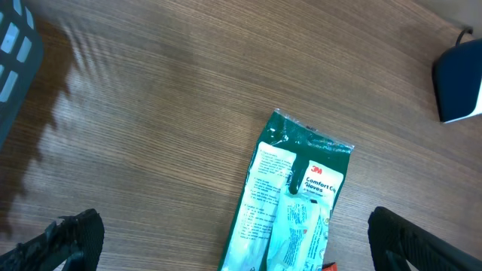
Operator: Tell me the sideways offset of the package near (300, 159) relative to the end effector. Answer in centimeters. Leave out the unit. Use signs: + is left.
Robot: -7.5
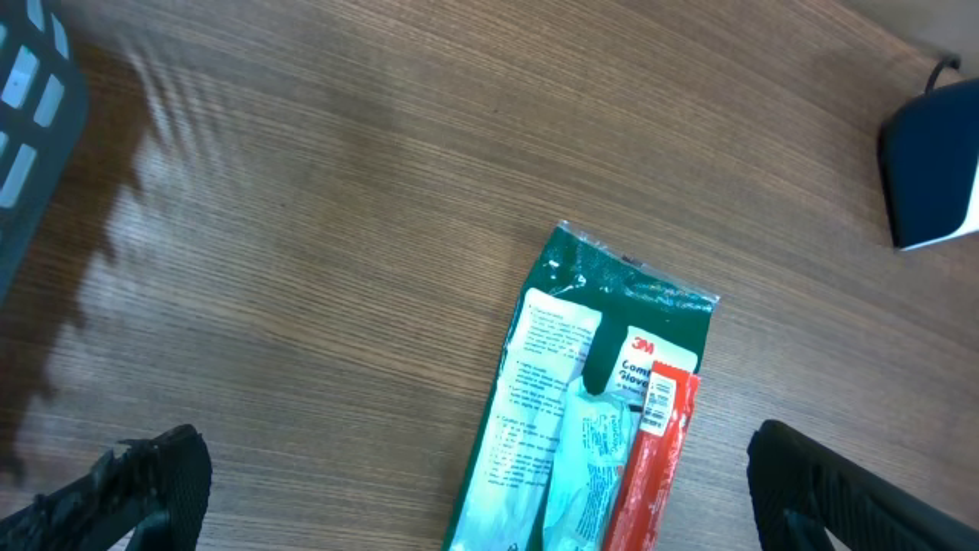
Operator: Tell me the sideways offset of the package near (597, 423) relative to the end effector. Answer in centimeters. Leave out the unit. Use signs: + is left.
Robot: -6.2
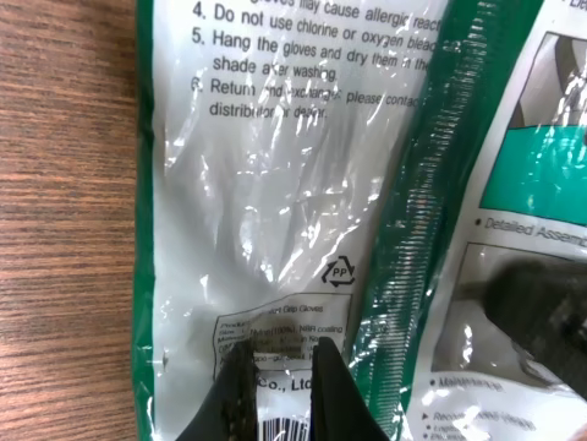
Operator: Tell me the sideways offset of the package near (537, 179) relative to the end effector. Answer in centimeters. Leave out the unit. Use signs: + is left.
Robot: -6.1
